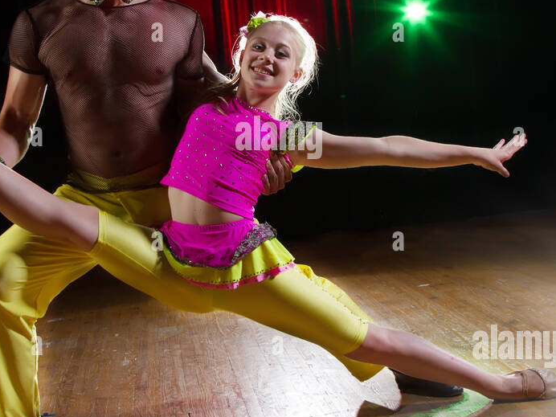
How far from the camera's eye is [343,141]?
1957mm

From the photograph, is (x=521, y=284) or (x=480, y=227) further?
(x=480, y=227)

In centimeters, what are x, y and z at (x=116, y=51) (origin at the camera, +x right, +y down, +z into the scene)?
(-44, -43, 194)

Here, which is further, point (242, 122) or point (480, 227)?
point (480, 227)

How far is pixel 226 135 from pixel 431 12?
392cm

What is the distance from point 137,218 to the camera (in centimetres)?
201

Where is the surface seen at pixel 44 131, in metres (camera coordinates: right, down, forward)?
(-1.70, -0.56, 5.21)

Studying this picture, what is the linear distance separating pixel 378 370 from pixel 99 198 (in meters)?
0.93

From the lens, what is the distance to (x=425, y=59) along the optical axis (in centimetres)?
546

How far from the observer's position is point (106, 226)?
184 cm

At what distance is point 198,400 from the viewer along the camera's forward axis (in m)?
2.35

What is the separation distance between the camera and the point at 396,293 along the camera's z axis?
3.59 metres

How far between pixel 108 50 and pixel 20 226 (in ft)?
1.72

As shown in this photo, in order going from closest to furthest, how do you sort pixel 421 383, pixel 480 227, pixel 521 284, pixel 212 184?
pixel 212 184
pixel 421 383
pixel 521 284
pixel 480 227

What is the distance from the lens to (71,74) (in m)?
1.94

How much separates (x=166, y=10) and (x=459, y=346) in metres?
1.60

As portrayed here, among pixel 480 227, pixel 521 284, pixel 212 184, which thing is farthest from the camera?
pixel 480 227

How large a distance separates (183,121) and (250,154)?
28 centimetres

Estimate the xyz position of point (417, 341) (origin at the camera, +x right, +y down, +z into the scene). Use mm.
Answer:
(377, 360, 1967)

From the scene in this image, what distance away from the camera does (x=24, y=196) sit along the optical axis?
169 cm

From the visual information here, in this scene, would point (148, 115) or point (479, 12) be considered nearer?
point (148, 115)

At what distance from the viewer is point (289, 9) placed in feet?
16.7

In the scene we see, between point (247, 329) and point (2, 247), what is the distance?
1475 millimetres
